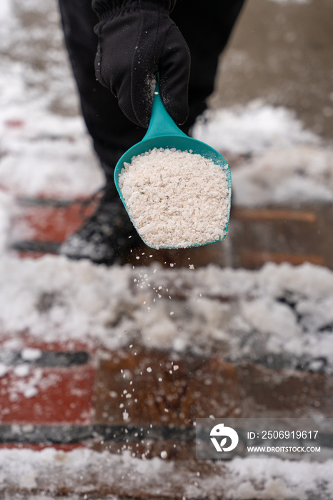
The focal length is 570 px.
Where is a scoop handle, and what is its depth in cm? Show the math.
Location: (161, 118)
Opposite edges: (156, 75), (164, 135)
Size in the image = sqrt((164 - 156)^2 + (135 - 75)^2) = 61 px
True size ≈ 7.4 cm
Distance = focal length * true size / size in the image = 570 * 7.4 / 61 = 69.1 cm
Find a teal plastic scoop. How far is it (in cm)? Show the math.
Location: (170, 140)
Opposite edges: (157, 81), (210, 243)
Size in the image = sqrt((210 - 157)^2 + (243 - 81)^2) = 170 px
True size ≈ 20.8 cm
Distance = focal length * true size / size in the image = 570 * 20.8 / 170 = 69.7 cm
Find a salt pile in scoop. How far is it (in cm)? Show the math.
Location: (176, 198)
Opposite edges: (121, 171), (226, 223)
Size in the image = sqrt((226 - 121)^2 + (223 - 171)^2) = 117 px
True size ≈ 14.0 cm
Distance = focal length * true size / size in the image = 570 * 14.0 / 117 = 68.2 cm
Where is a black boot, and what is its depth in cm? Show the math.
Location: (103, 233)
Opposite edges: (78, 259), (126, 211)
Size in the image = sqrt((126 - 78)^2 + (259 - 211)^2) = 68 px
True size ≈ 10.9 cm
Distance = focal length * true size / size in the image = 570 * 10.9 / 68 = 91.4 cm
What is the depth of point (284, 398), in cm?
77.8
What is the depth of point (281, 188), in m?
1.066
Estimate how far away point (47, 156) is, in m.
1.102
